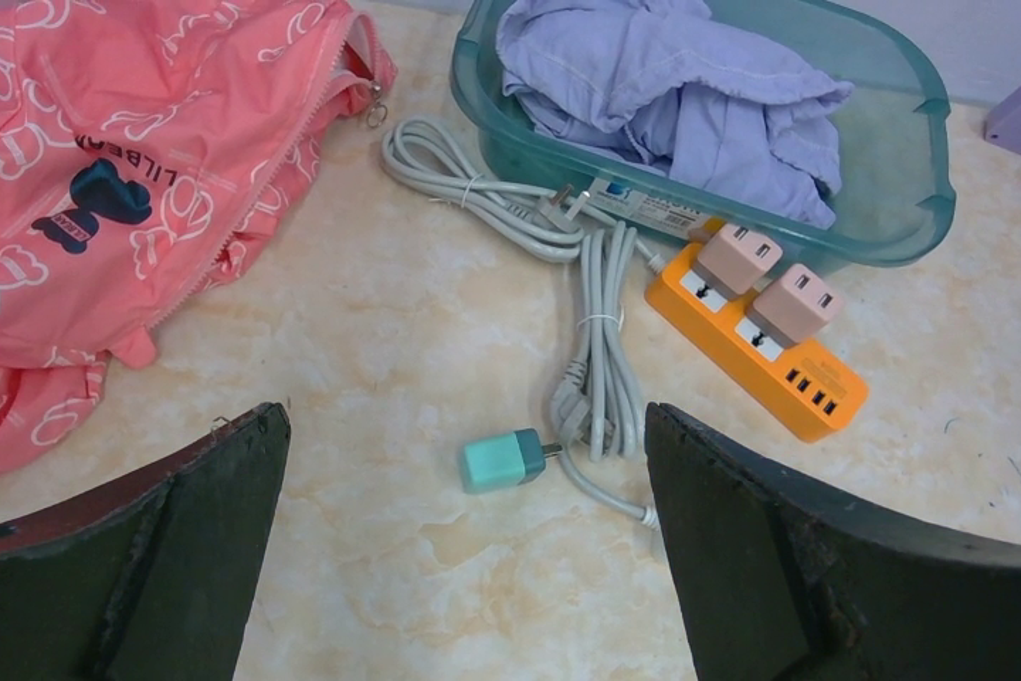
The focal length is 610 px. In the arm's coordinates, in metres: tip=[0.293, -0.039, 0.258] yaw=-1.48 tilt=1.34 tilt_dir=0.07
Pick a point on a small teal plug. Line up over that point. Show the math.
Small teal plug: at (502, 461)
Where the gripper would land: (421, 557)
Offset right in the image: about 0.042 m
Offset up in the image: about 0.047 m
Image right, in the arm's axes = (cos(yaw), sin(yaw)) = (cos(-1.48), sin(-1.48)) = (0.091, -0.996)
Image up, in the arm's axes = (-sin(yaw), cos(yaw)) = (0.996, 0.091)
Move = offset right * image right + offset up * image up = 0.042 * (0.091, -0.996) + 0.047 * (0.996, 0.091) = (0.051, -0.038) m
New position = tip + move = (0.293, -0.039) + (0.051, -0.038) = (0.344, -0.077) m
Distance to move = sqrt(0.051^2 + (-0.038)^2) = 0.064 m
Lined up before the move (within 0.02 m)? 0.064 >= 0.02, so no
